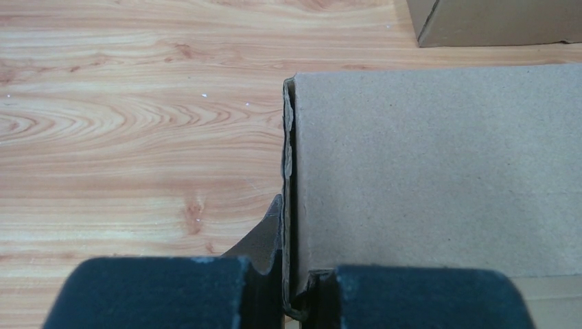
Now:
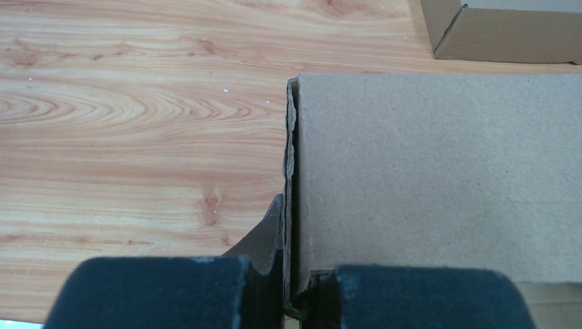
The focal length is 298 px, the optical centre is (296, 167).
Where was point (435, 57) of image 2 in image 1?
[419, 46]
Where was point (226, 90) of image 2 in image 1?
[205, 94]
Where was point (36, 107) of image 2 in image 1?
[16, 125]
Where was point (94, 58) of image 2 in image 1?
[71, 70]
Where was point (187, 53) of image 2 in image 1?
[164, 59]
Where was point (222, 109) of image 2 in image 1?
[201, 114]
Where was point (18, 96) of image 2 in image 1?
out of view
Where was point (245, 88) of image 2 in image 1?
[224, 91]
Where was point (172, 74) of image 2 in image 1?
[150, 81]
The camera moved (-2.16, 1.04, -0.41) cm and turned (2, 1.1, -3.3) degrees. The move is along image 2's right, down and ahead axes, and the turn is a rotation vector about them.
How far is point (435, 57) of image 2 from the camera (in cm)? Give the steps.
Match in image 1: (419, 46)
Lens distortion: small
With the camera's turn undone = (419, 46) rotated by (-2, -1.1, 3.3) degrees = (417, 66)
Parallax in x = 417 - 435 = -18 px
Pixels from centre = 417 - 296 = 121 px
Depth = (focal length * move right - pixels from centre * move ahead) / parallax = (298 * (-2.16) - 121 * (-0.41)) / (-18) = (-643.68 - (-49.61)) / (-18) = -594.07 / (-18) = 33.0 cm
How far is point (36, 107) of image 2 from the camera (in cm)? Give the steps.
Match in image 1: (16, 125)
Lens distortion: small
With the camera's turn undone = (16, 125) rotated by (-2, -1.1, 3.3) degrees = (9, 118)
Parallax in x = 9 - 36 = -27 px
Pixels from centre = 9 - 296 = -287 px
Depth = (focal length * move right - pixels from centre * move ahead) / parallax = (298 * (-2.16) - (-287) * (-0.41)) / (-27) = (-643.68 - 117.67) / (-27) = -761.35 / (-27) = 28.2 cm
